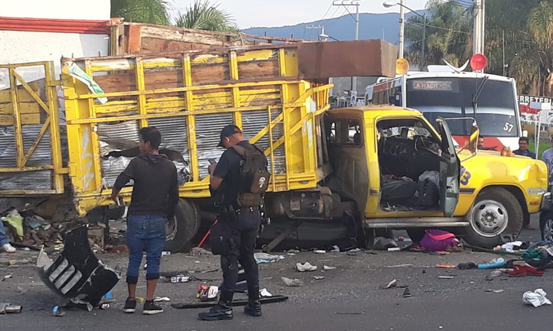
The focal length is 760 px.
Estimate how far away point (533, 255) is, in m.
8.172
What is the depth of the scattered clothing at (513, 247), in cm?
966.4
